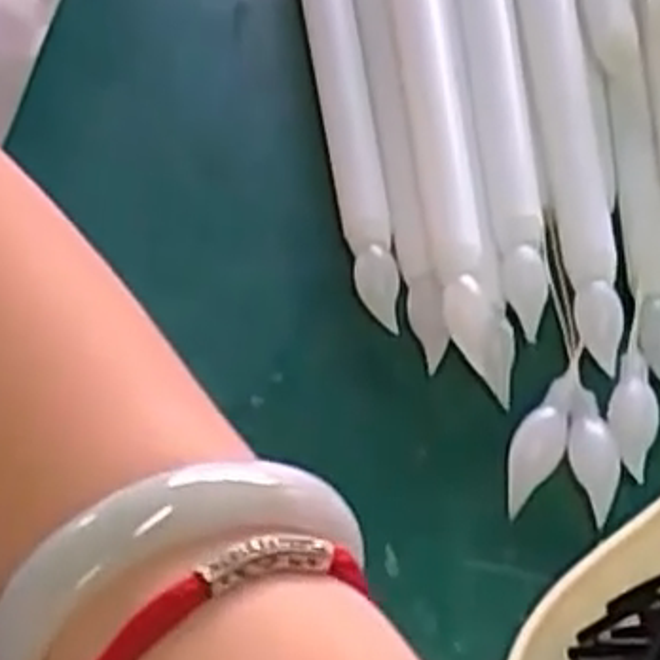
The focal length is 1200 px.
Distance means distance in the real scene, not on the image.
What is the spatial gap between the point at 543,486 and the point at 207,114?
0.152 meters

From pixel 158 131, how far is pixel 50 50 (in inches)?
1.86

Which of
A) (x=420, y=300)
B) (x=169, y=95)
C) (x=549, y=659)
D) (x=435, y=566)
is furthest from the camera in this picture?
(x=169, y=95)

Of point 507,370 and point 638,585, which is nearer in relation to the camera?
point 638,585

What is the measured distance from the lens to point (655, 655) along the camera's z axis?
0.239 m

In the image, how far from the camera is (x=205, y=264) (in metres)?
0.320

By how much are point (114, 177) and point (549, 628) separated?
180mm

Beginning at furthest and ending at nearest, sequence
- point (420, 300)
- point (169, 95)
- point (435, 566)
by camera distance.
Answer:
1. point (169, 95)
2. point (420, 300)
3. point (435, 566)

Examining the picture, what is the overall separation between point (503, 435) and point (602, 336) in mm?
31

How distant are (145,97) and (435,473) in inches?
6.00

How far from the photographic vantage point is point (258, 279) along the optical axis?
31.4 cm

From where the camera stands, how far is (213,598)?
0.176m

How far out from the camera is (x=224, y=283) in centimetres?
31.4

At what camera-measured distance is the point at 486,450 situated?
10.76 inches

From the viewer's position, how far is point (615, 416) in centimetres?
27.3

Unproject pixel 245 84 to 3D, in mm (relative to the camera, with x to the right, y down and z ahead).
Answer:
(-25, -73, 354)

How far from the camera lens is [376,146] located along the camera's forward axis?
1.068 feet

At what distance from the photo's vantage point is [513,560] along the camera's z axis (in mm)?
261

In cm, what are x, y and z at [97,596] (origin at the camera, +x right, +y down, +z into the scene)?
(-3.5, 4.0, 18.3)

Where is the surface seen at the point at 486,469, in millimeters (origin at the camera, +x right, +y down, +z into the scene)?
(34, 30, 271)

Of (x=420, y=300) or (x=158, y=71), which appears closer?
(x=420, y=300)

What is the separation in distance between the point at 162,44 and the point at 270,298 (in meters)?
0.106
